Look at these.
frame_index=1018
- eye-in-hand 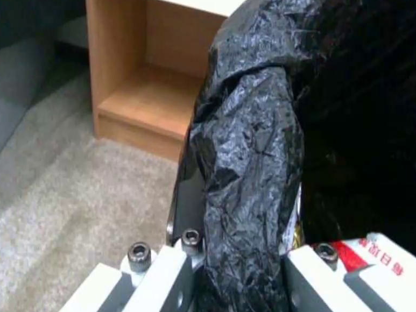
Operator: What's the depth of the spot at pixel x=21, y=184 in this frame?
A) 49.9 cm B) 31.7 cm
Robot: A
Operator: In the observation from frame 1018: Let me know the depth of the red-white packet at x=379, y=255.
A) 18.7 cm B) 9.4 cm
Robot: A
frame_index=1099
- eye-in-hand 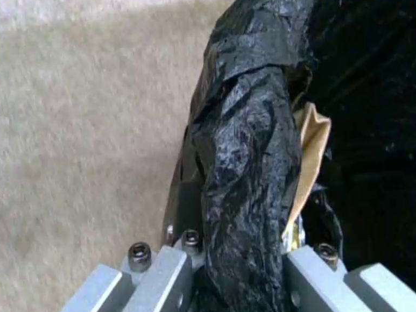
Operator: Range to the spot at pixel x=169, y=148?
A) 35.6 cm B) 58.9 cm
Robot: A
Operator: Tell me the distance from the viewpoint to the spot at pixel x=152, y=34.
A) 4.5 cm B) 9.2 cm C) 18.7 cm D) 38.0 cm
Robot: D
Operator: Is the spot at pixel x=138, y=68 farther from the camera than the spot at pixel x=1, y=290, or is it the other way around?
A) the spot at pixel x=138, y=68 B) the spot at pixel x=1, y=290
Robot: A
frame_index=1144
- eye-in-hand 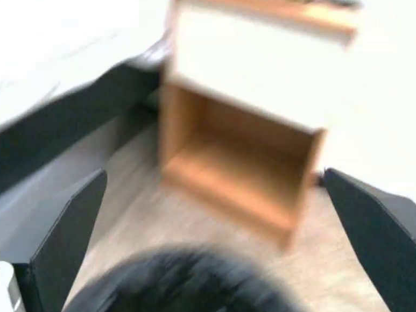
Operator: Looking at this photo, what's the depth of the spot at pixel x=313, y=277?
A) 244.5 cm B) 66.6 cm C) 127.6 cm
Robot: B
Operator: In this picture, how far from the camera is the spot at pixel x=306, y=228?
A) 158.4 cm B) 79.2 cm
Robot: B
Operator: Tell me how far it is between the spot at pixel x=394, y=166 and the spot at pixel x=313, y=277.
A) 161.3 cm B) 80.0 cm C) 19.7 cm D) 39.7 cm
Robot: D
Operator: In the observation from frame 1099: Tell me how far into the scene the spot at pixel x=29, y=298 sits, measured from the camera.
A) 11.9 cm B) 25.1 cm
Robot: B
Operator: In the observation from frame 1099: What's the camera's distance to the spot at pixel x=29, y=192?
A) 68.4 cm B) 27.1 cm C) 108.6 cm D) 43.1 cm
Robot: B
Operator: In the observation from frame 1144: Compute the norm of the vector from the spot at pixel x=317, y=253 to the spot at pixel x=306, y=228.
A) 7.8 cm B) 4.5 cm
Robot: A
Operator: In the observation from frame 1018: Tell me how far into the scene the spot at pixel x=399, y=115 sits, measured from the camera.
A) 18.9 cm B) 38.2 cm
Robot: A
